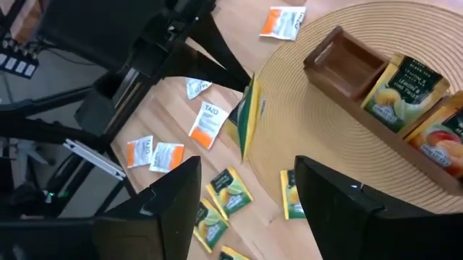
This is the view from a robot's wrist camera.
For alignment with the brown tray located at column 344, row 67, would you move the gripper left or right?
Going by the photo, right.
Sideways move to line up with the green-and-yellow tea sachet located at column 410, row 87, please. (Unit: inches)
8.0 in to the right, more or less.
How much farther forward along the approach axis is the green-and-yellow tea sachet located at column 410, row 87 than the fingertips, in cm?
Estimated 18.1 cm.
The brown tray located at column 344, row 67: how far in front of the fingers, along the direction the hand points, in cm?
About 26.2 cm, forward only.
